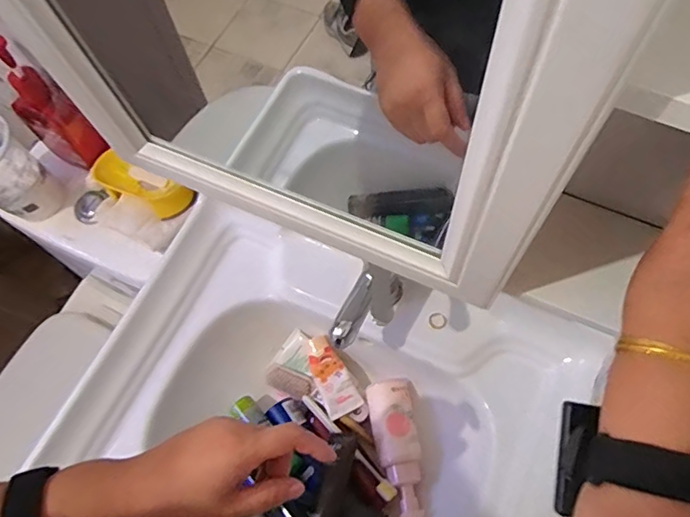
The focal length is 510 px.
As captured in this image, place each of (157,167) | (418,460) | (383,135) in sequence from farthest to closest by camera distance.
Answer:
(383,135) > (418,460) > (157,167)

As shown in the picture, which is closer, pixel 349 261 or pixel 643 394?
pixel 643 394

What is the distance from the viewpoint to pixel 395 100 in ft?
1.692

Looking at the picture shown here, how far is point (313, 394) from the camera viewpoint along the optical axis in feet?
2.508

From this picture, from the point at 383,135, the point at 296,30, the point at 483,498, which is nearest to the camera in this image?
the point at 483,498

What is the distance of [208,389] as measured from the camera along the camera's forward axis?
76.7 centimetres

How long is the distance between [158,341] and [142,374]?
4.7 centimetres

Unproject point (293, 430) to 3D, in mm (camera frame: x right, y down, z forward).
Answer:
(-38, 132, 402)

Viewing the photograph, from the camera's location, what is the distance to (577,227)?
40.9cm

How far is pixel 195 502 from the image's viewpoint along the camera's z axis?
37.2 cm

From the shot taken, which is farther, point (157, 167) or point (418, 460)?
point (418, 460)

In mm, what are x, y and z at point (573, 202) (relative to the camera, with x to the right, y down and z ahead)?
(189, -46, 409)

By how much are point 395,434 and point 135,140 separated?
0.499 metres

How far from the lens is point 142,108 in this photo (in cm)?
145.6

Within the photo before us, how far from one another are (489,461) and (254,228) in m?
0.460

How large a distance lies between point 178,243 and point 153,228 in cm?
6.0

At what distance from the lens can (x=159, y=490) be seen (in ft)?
1.216

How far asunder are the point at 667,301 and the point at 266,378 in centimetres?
63.6

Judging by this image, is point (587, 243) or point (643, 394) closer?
point (643, 394)

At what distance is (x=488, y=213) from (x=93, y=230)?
0.738 meters

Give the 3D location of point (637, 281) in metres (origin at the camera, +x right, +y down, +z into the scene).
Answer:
(0.169, 0.014, 0.282)

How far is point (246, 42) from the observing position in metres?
1.987

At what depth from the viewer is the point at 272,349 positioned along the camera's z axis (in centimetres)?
80.3
